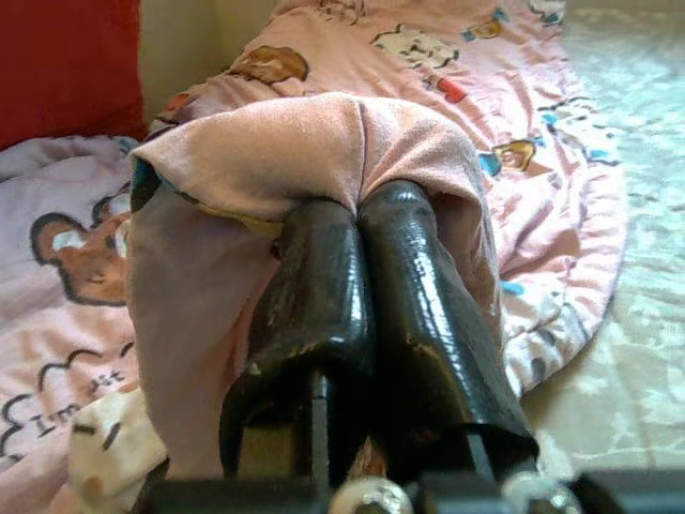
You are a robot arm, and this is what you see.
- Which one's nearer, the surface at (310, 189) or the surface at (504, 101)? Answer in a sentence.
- The surface at (310, 189) is closest.
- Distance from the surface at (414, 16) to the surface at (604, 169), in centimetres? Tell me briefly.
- Estimated: 62.0 cm.
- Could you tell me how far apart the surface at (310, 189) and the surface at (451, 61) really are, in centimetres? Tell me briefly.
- Approximately 90.6 cm.
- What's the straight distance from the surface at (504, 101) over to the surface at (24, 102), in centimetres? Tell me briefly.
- 73.0 cm
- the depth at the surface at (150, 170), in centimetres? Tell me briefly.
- Somewhere near 9.7 cm.
